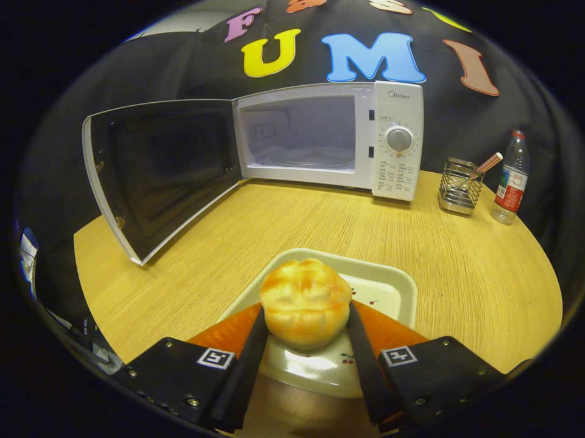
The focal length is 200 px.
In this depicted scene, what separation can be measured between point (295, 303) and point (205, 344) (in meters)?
0.06

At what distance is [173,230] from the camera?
0.986 feet

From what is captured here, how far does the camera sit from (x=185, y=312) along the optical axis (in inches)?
6.82

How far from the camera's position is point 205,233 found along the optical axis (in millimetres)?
311

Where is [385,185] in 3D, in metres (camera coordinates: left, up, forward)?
(-0.162, 0.069, 0.321)

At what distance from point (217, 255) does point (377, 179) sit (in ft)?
0.96

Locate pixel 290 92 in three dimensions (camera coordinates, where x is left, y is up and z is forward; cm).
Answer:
(0.9, 25.8, 28.6)

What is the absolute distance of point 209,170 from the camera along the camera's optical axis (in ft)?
1.18

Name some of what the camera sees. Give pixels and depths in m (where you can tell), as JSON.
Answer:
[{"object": "pale tray", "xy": [382, 286], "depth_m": 0.181}, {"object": "microwave", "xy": [333, 140], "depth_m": 0.331}, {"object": "table", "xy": [460, 255], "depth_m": 0.195}, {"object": "wire holder", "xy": [460, 185]}, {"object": "clear bottle", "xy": [511, 177]}, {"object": "bun", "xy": [305, 302], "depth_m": 0.113}]

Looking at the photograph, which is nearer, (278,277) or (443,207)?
(278,277)

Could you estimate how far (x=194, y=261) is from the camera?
9.87 inches

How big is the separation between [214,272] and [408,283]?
222 millimetres

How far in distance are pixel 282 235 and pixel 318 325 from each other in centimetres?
19.6

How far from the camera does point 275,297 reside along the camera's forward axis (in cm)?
11.9

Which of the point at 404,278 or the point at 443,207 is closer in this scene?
the point at 404,278

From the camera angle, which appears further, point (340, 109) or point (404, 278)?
point (340, 109)

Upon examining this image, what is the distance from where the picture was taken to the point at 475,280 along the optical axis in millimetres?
155

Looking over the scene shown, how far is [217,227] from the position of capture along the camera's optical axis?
1.064ft
